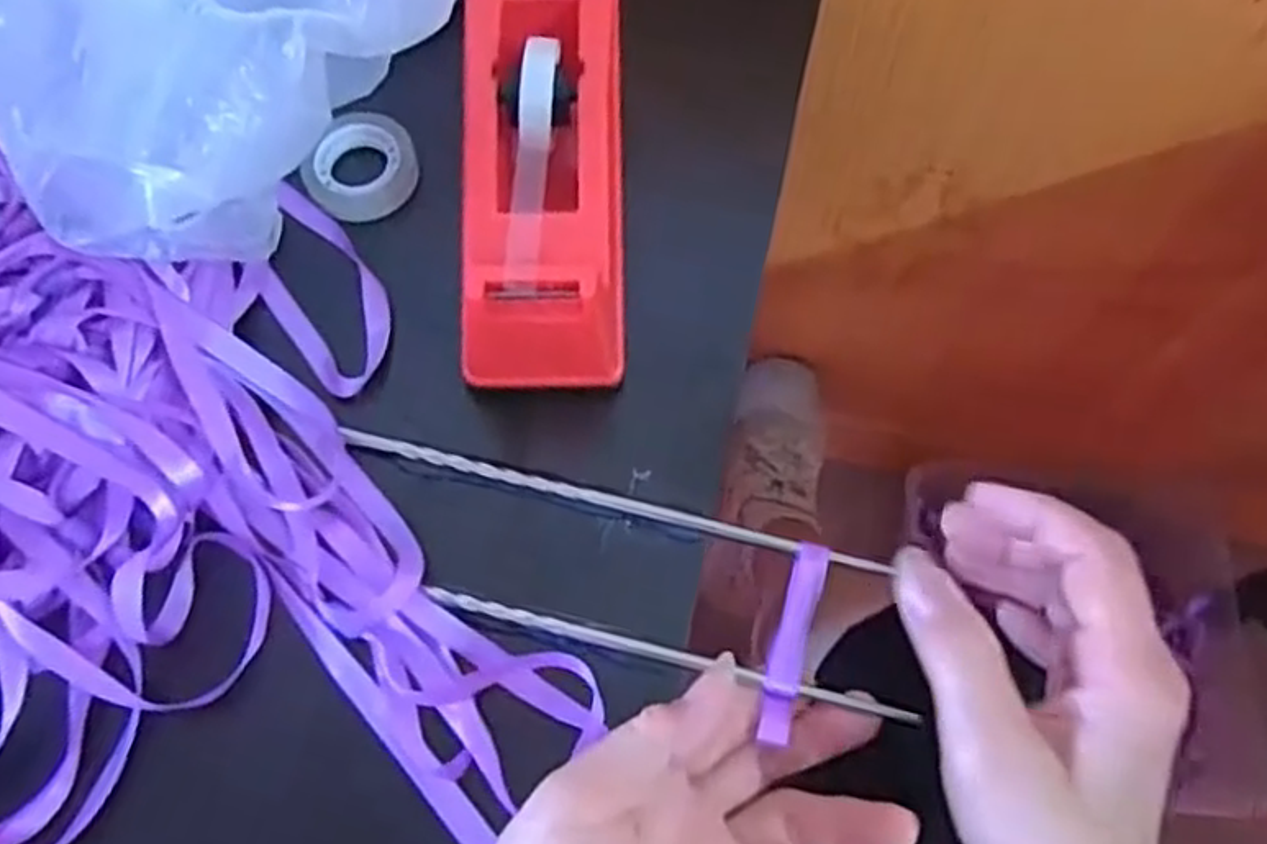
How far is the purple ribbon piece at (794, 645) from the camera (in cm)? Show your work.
Edge pixels: (813, 543), (766, 746)
Physical size ≈ 7.1 cm
Size in pixels = √((813 − 766)² + (746 − 543)²) = 208 px
Focal length ≈ 1030 px
Distance from the camera = focal length × physical size / size in pixels = 1030 × 7.1 / 208 = 35.2 cm
